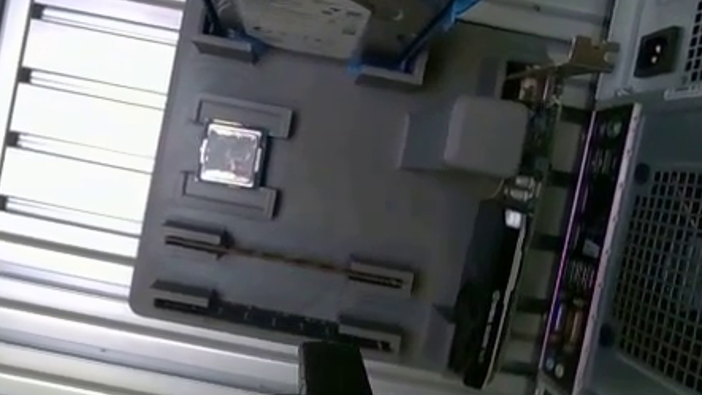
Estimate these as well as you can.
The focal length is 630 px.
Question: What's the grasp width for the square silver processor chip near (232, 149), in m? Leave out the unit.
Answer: 0.036

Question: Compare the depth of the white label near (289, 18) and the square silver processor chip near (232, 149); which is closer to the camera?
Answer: white label

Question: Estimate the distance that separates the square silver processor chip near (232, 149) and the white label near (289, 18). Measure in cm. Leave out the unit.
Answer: 9.3

